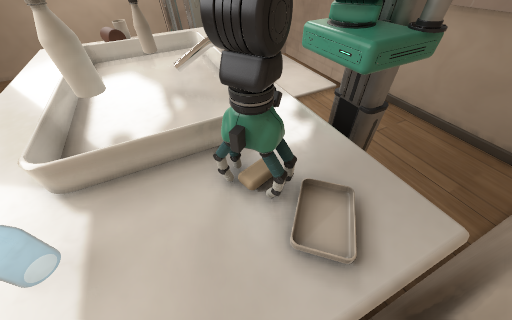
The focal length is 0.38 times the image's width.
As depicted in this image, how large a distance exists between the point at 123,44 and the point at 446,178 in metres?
2.144

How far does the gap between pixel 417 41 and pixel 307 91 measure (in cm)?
195.5

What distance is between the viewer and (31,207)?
0.369 metres

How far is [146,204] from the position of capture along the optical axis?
36.7 cm

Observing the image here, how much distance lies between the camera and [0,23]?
8.745 feet

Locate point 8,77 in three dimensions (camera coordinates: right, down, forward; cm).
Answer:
(-359.9, -120.0, 300.3)

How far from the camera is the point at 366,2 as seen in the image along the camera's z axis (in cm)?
55.5

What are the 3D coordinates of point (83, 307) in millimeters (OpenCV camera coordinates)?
(-217, 185, 260)

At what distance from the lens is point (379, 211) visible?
344 millimetres

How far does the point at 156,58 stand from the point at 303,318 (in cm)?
104.8

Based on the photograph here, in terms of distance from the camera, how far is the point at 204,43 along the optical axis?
0.670 metres

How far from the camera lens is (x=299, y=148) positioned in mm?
461

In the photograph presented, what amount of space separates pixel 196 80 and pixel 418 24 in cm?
67.3

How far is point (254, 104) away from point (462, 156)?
2.172 m

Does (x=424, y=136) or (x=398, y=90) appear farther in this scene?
(x=398, y=90)

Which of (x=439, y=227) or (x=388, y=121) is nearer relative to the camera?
(x=439, y=227)

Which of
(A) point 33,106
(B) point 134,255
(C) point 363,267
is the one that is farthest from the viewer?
(A) point 33,106

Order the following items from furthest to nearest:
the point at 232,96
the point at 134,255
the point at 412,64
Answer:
the point at 412,64, the point at 134,255, the point at 232,96

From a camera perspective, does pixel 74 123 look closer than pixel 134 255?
No

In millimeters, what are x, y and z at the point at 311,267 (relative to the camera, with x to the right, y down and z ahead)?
(77, 148, 285)

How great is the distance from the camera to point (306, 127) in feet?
1.695

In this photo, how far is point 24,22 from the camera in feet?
9.010

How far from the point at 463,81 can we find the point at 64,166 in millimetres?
2550
